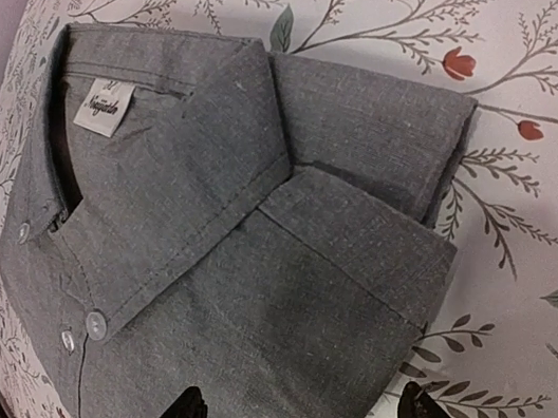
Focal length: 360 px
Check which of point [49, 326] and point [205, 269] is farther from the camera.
Point [49, 326]
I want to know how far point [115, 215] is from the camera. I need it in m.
0.125m
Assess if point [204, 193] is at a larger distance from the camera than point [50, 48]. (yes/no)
No
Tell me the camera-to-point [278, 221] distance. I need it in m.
0.108m
